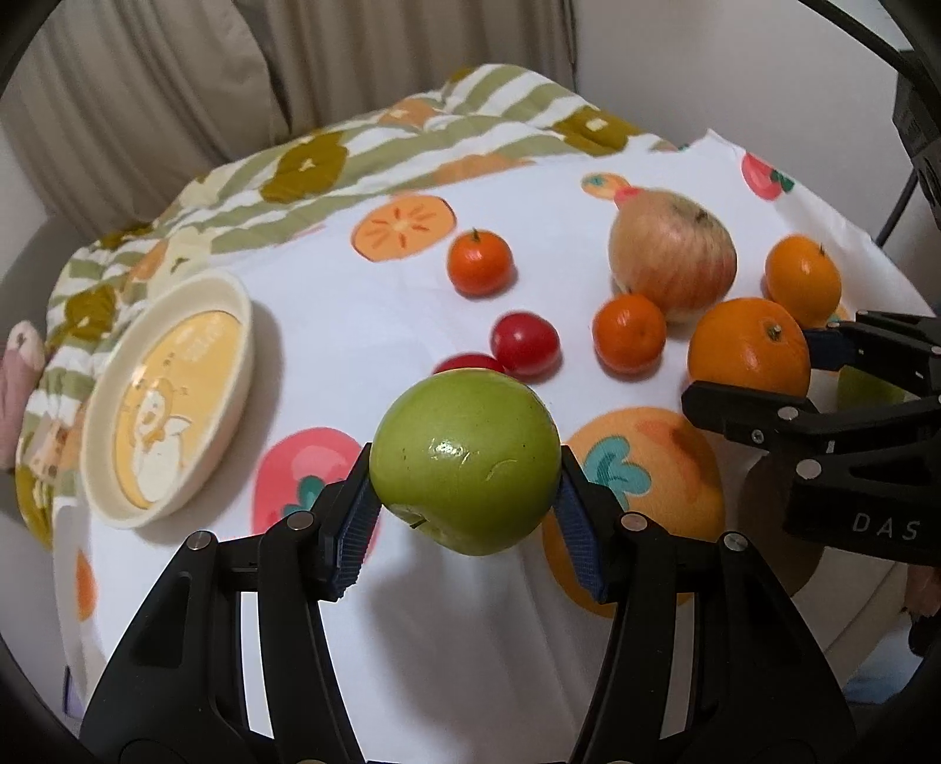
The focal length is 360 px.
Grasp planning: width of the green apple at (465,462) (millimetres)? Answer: Roughly 52mm.
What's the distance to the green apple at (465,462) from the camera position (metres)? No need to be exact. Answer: 0.08m or so.
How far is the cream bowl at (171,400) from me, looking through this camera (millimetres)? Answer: Its depth is about 195mm.
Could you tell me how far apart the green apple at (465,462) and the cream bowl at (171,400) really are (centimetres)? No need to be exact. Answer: About 24cm apart.
